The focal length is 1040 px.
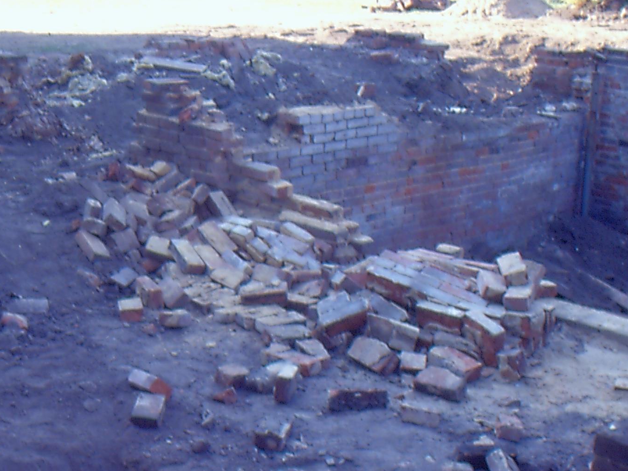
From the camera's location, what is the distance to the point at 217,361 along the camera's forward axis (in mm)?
6345

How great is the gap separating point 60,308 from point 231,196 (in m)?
2.04

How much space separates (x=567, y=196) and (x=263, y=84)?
397 centimetres

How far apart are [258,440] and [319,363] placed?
994mm

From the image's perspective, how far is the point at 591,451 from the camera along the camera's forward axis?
571cm

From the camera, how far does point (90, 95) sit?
9365 mm

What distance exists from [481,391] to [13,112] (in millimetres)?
4702

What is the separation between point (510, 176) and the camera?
10.7m

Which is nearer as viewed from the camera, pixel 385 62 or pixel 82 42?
pixel 385 62

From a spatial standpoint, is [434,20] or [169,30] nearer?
[169,30]

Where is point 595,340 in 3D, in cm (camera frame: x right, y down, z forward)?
(197, 75, 757)

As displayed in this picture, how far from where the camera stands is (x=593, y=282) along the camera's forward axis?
10441mm

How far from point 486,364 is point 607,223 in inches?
227

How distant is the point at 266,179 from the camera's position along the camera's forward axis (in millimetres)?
8139

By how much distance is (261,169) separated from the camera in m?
8.14

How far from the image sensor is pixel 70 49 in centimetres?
1253

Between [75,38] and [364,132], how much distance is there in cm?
660

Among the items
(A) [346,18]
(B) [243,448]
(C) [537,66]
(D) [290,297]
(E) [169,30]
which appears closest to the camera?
(B) [243,448]

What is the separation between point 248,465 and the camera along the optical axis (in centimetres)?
536

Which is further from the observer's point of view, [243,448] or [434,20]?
[434,20]

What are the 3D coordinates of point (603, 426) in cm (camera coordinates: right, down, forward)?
(160, 107, 595)

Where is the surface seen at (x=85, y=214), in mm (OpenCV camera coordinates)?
(-1699, -157, 7583)

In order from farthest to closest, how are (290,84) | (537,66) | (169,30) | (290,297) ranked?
(169,30)
(537,66)
(290,84)
(290,297)
